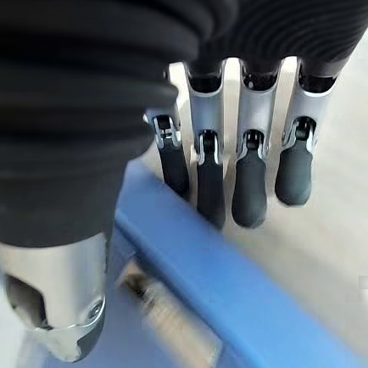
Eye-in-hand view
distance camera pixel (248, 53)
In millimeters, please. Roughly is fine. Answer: 87 millimetres
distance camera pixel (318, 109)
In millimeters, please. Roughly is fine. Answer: 117 millimetres
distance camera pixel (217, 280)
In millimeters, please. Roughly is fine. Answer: 116 millimetres
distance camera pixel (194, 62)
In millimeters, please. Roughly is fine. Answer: 111 millimetres
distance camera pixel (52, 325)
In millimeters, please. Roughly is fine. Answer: 77 millimetres
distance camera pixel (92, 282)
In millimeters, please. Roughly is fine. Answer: 77 millimetres
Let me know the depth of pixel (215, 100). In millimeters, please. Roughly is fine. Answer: 131 millimetres
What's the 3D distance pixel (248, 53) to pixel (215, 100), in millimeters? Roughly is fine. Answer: 44 millimetres
